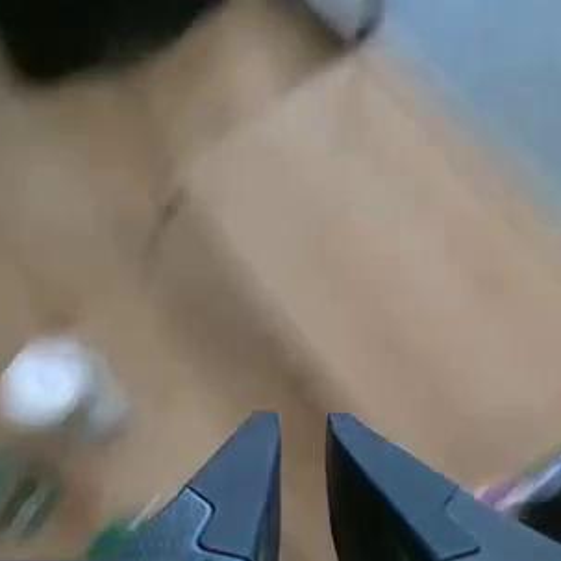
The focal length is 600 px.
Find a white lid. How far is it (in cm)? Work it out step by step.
Pixel: (45, 384)
Edge pixels: (17, 357), (72, 412)
Apparent span = √((72 - 17)² + (412 - 357)²) = 78 px
True span ≈ 4.7 cm
Distance = focal length · true span / apparent span = 600 · 4.7 / 78 = 36.2 cm
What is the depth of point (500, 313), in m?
0.408
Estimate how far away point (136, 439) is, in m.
0.443
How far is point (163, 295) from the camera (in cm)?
47.6
